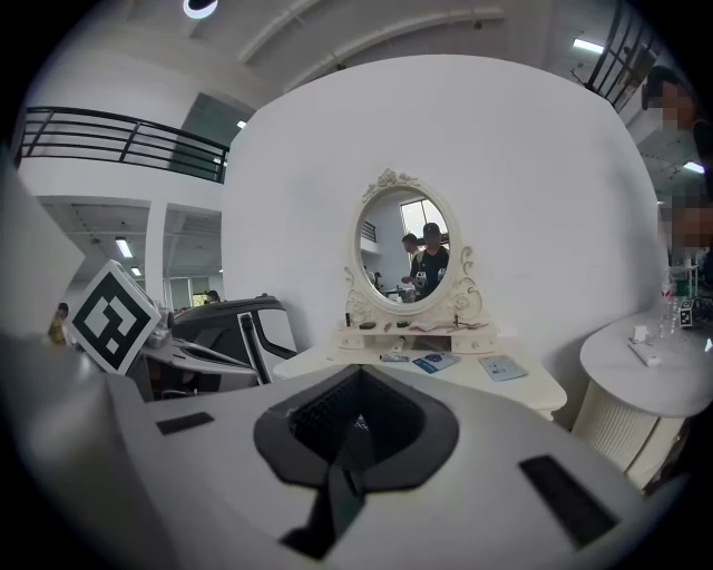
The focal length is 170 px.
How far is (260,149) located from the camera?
1293 millimetres

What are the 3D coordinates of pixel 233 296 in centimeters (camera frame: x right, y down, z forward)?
(-141.9, 13.9, 159.7)

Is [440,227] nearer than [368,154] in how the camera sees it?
Yes

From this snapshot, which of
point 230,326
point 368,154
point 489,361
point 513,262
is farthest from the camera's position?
point 368,154

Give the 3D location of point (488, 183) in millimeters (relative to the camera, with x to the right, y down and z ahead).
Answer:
(548, -438, 561)

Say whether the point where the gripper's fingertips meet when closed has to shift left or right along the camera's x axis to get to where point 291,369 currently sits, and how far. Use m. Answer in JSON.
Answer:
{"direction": "left", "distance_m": 0.283}

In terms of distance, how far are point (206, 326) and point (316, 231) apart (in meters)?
0.759

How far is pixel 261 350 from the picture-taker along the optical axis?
0.743m

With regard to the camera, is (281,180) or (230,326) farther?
(281,180)

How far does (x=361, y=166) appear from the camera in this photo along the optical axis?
0.814 m

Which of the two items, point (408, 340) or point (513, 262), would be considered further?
point (408, 340)

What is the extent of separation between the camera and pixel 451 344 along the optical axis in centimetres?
57.8

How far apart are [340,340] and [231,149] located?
3.023m

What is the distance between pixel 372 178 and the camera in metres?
0.792

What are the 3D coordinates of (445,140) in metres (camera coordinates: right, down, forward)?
(0.402, -0.693, 0.616)

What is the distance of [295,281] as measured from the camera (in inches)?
42.73

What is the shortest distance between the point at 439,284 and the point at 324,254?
2.092ft

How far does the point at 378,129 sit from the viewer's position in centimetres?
75.1

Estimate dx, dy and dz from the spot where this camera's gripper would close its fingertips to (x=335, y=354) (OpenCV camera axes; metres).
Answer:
(-0.111, 0.270, 0.625)

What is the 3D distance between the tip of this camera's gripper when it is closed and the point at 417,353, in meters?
0.624

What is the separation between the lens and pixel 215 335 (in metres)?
0.558

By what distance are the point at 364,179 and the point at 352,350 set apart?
0.871 meters

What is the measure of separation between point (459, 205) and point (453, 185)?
99 millimetres

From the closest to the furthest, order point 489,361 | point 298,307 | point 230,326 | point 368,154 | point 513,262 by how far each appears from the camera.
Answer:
1. point 489,361
2. point 513,262
3. point 230,326
4. point 368,154
5. point 298,307

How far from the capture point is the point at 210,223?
1.932 m

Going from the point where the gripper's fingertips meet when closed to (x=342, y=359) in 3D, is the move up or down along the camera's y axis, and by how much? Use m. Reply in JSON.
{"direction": "down", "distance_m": 0.266}

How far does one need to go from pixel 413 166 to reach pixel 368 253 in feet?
1.614
